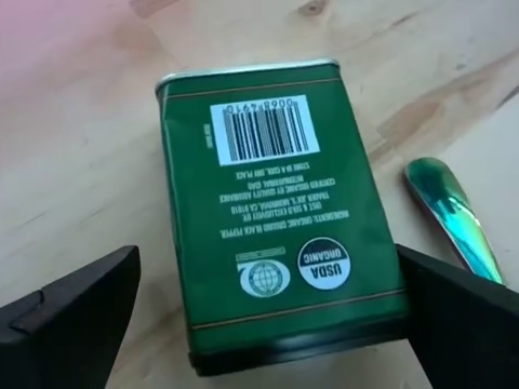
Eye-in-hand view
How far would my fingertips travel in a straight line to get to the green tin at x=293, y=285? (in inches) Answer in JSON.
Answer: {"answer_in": 1.1}
